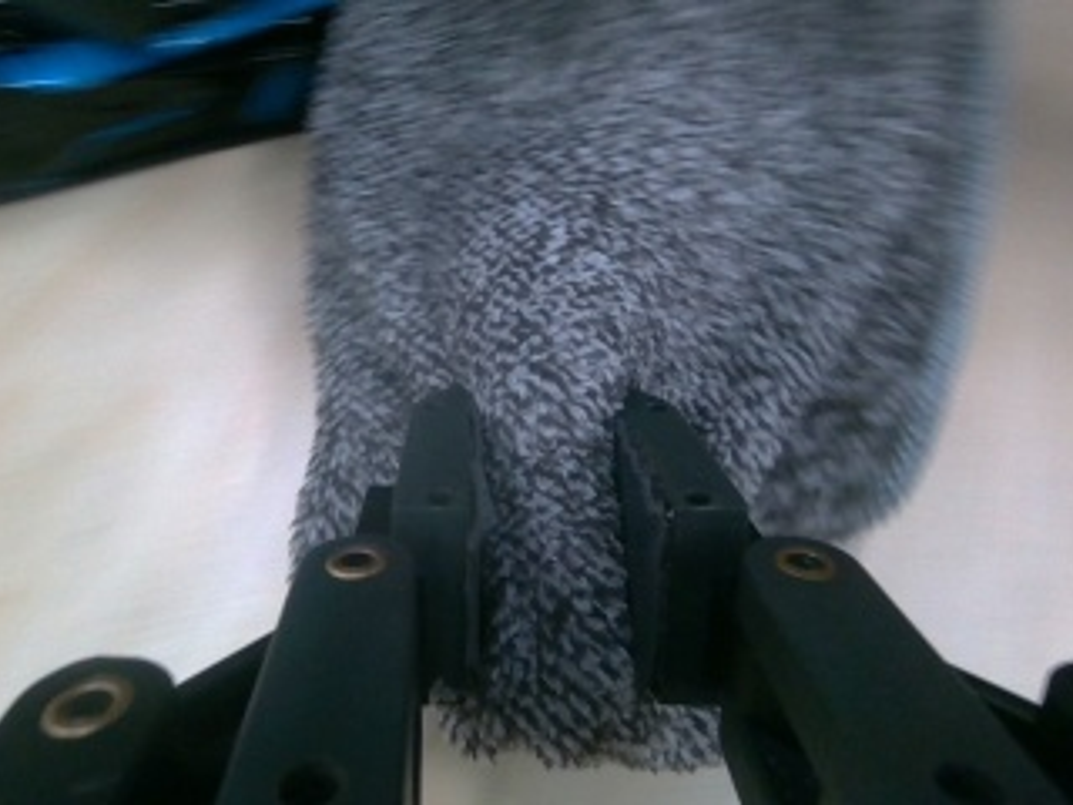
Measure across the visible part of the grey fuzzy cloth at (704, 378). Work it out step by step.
Physical size ≈ 10.5 cm
Edge pixels: (318, 360), (944, 390)
Size in the image = √((944 - 318)² + (390 - 360)²) = 627 px
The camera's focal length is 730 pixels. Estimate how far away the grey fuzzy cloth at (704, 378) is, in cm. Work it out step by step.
Distance = focal length · physical size / size in the image = 730 · 10.5 / 627 = 12.2 cm
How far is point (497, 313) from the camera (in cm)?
10.4
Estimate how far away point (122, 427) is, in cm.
13.0
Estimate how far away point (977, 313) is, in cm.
15.0
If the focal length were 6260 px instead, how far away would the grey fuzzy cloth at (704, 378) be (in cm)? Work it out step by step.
Distance = focal length · physical size / size in the image = 6260 · 10.5 / 627 = 104.8 cm
